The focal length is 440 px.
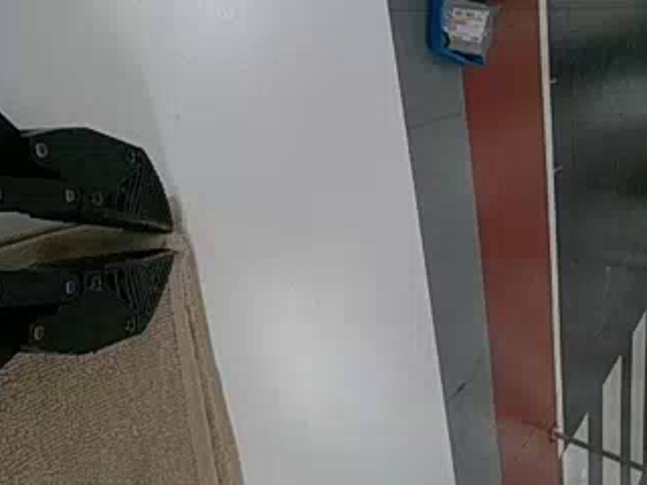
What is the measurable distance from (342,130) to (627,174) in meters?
4.334

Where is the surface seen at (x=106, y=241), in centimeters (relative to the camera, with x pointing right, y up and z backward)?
(-9.8, 0.0, -19.6)

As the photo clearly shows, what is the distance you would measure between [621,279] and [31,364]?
461.9 centimetres

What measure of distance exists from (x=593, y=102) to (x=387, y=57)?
3.370 metres

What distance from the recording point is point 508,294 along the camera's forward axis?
2.341 meters

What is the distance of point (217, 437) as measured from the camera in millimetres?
245

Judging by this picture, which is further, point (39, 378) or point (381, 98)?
point (381, 98)

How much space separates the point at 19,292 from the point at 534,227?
2726mm

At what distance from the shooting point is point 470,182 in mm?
1982

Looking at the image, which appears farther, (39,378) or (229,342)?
(229,342)

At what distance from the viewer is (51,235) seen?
18.3 cm

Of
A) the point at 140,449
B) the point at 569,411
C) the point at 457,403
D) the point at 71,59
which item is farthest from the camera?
the point at 569,411

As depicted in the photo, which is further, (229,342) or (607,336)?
(607,336)

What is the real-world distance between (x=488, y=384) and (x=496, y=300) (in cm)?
44.4

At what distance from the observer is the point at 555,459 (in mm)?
3086

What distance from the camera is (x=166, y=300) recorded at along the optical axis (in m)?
0.221

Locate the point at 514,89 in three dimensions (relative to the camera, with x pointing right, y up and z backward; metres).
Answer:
(0.969, 0.775, -2.216)

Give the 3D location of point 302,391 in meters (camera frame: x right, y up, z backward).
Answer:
(-0.014, -0.099, -0.291)

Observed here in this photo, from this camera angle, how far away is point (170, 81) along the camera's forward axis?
213mm

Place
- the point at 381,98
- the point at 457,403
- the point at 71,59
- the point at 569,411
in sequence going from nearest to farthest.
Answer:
the point at 71,59 < the point at 381,98 < the point at 457,403 < the point at 569,411

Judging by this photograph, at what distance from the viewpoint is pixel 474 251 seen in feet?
6.756

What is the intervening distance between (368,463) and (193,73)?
12.15 inches

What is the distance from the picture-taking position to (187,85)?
0.218m
